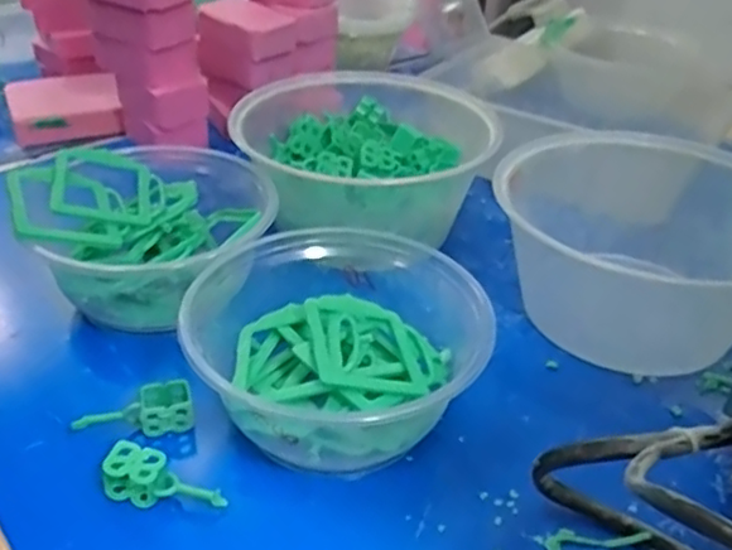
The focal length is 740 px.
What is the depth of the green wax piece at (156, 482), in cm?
30.9
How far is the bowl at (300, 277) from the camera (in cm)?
35.4
